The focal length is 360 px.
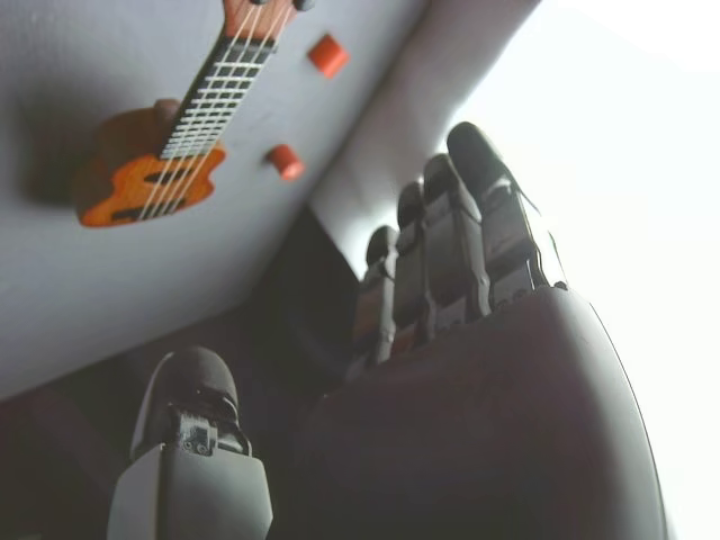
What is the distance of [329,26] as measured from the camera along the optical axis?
32.1cm

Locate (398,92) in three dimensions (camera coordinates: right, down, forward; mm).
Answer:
(21, -218, 425)

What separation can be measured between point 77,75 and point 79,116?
0.106 feet

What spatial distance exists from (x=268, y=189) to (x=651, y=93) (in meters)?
0.421

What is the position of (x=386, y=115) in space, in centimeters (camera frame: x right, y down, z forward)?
(0.6, -20.1, 44.6)

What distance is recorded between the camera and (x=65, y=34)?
20.9cm

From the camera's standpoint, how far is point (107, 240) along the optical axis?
1.230ft

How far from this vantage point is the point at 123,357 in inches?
24.37

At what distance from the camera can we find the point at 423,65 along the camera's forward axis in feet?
1.304

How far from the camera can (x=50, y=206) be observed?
0.984 ft

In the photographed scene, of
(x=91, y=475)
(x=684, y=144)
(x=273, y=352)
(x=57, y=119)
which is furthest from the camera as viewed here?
(x=273, y=352)

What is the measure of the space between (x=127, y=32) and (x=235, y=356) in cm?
59.8

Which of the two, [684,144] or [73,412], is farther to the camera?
[73,412]

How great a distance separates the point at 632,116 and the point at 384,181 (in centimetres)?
27.4

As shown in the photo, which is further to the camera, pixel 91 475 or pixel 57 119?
pixel 91 475

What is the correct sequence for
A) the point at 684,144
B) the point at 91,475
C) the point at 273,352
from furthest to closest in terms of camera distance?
the point at 273,352 > the point at 91,475 > the point at 684,144

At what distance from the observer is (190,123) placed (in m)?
0.207

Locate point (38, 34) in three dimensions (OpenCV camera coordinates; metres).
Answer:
(-0.197, -0.141, 0.201)

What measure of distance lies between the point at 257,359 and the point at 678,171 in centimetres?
71.9

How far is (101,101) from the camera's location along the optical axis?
256 mm

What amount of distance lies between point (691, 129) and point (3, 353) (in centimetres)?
76.3

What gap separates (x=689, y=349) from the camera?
1.320 ft

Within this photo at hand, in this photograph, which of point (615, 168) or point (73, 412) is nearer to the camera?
point (615, 168)
